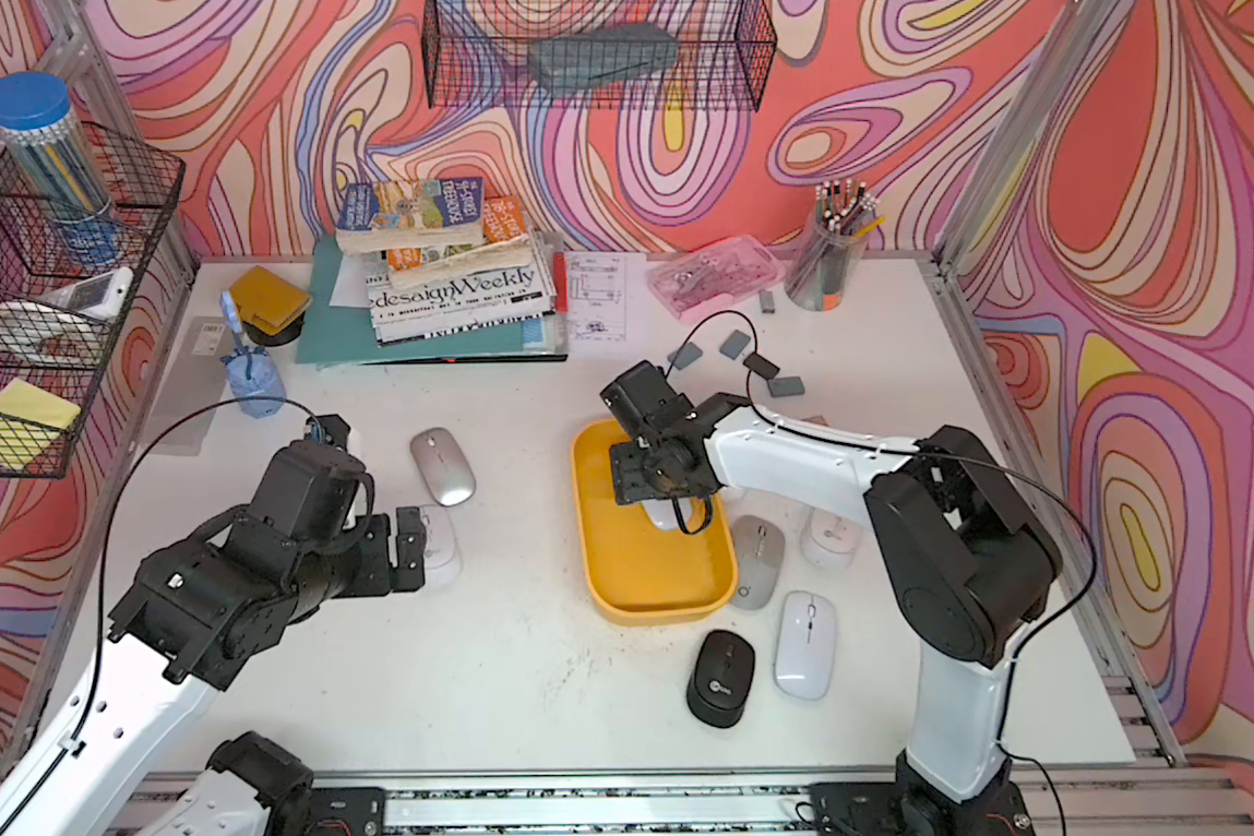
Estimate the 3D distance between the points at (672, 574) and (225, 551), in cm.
53.8
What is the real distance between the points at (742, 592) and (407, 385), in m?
0.50
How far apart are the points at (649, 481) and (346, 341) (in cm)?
49.0
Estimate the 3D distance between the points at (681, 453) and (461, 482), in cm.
36.6
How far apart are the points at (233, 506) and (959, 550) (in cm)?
47.5
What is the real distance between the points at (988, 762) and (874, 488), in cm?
28.2
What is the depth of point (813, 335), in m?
1.15
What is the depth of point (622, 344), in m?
1.13
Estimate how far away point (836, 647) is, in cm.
84.9
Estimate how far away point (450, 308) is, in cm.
107.3
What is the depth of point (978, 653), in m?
0.50
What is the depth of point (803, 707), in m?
0.82
